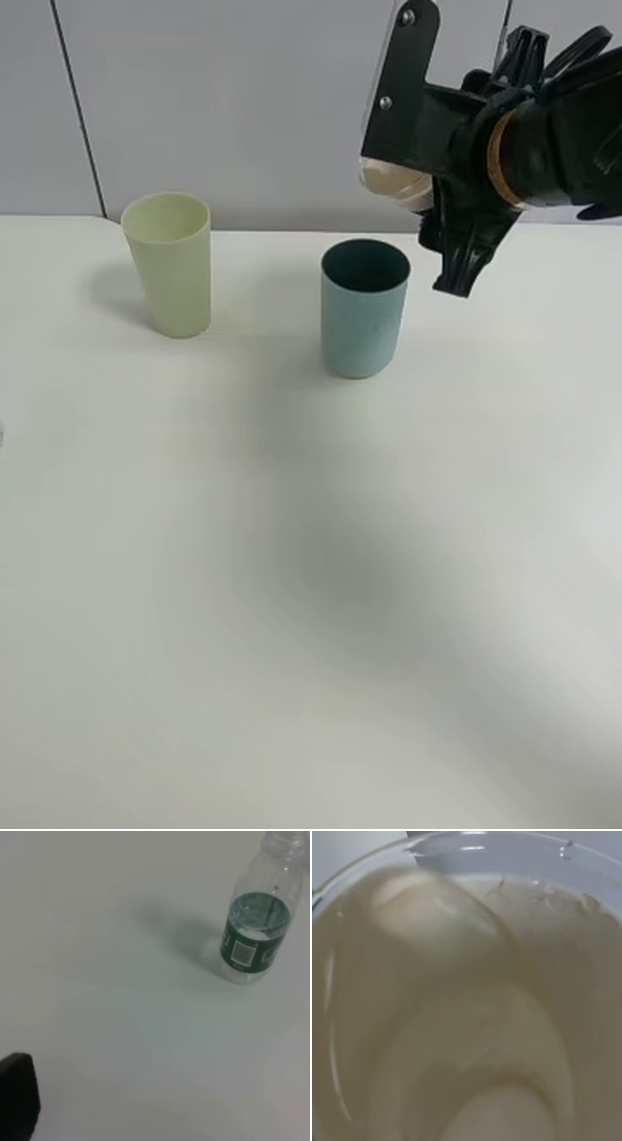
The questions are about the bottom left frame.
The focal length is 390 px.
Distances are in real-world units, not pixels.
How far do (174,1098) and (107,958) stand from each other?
0.564ft

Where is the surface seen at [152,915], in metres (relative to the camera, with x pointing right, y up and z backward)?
(-0.003, 0.085, -0.472)

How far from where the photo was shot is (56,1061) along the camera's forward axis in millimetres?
352

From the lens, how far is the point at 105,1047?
36.1 centimetres

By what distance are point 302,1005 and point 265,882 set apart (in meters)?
0.140

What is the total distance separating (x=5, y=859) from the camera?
0.534m

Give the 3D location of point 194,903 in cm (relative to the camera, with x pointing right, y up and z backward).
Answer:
(4.8, 10.2, -48.5)

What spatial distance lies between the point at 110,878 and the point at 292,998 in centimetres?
27.5

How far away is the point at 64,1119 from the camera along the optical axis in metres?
0.320

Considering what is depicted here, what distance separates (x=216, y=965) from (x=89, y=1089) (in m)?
0.187

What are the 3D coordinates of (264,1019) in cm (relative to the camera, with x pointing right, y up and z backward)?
(10.6, -3.3, -38.2)

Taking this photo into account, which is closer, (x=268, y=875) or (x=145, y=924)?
(x=268, y=875)

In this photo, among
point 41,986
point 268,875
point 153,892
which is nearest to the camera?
point 268,875

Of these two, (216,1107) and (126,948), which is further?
(126,948)

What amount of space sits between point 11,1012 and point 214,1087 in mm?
203

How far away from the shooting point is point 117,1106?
32.7cm

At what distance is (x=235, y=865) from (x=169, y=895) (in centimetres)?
11.0

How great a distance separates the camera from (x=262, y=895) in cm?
32.7

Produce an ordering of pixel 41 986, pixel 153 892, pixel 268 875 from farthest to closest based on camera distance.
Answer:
pixel 153 892 > pixel 41 986 > pixel 268 875

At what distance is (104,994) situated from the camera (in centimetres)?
39.9

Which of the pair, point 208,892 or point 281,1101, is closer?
point 281,1101

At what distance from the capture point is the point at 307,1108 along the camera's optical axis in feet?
1.072

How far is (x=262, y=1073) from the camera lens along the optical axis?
34.6cm
